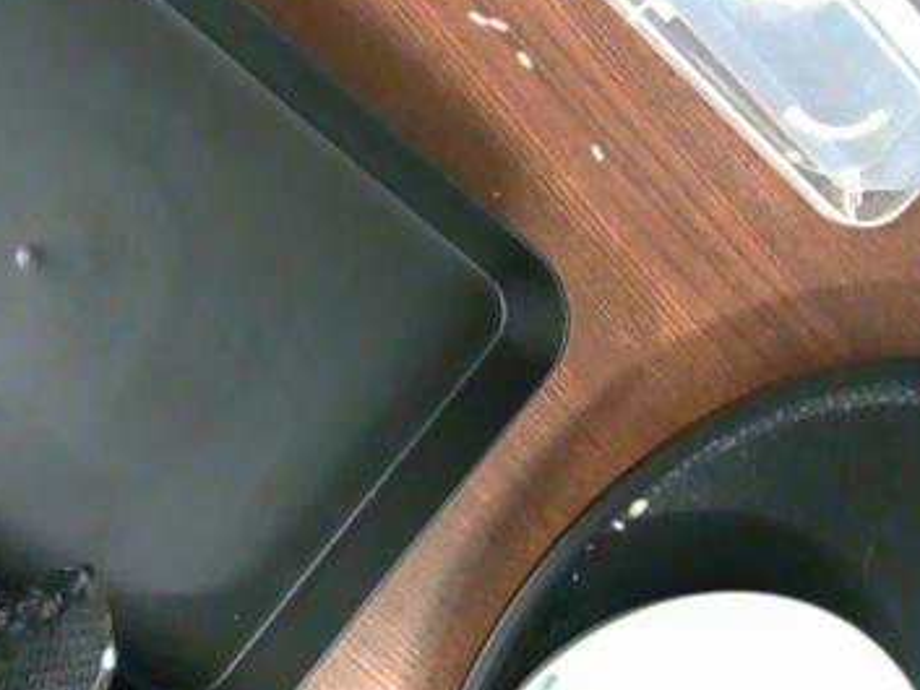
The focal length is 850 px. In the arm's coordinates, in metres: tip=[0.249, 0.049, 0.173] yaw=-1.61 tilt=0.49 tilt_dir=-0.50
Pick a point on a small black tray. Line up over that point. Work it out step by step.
Small black tray: pixel (123, 329)
Where the gripper would land: (392, 400)
Error right in the image ≈ -0.080 m
Error up in the image ≈ 0.023 m
Image right, in the arm's axes = (cos(yaw), sin(yaw)) = (cos(-1.61), sin(-1.61)) = (-0.039, -0.999)
Image up, in the arm's axes = (-sin(yaw), cos(yaw)) = (0.999, -0.039)
Move = error right × image right + error up × image up = -0.080 × (-0.039, -0.999) + 0.023 × (0.999, -0.039) = (0.026, 0.079) m
Target = tip + move = (0.249, 0.049) + (0.026, 0.079) = (0.275, 0.128) m
Length of the move = √(0.026² + 0.079²) = 0.083 m
Lined up already (within 0.02 m)? 0.083 ≥ 0.02, so no
